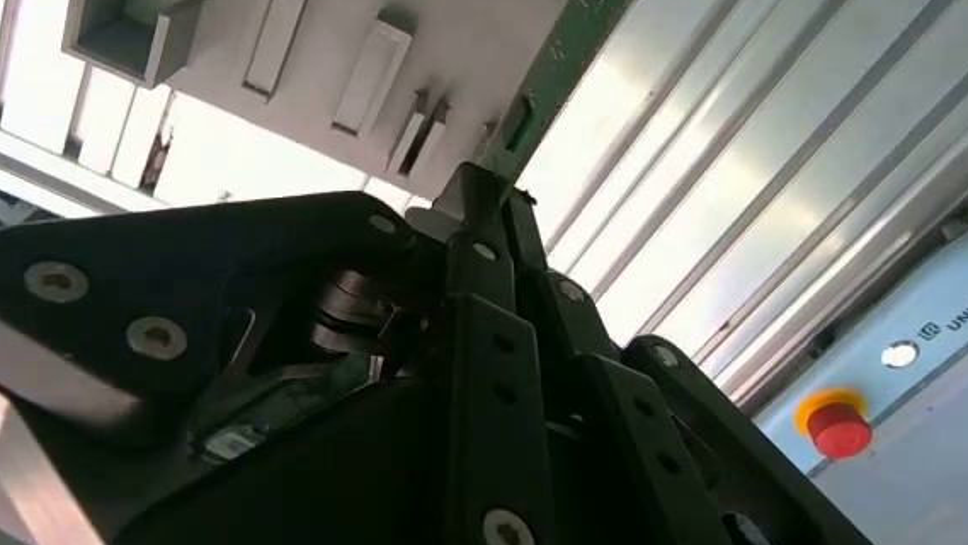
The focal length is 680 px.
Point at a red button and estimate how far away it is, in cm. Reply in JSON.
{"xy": [841, 435], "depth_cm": 34.9}
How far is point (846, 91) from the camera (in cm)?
30.8
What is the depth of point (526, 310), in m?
0.127
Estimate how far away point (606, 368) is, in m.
0.102
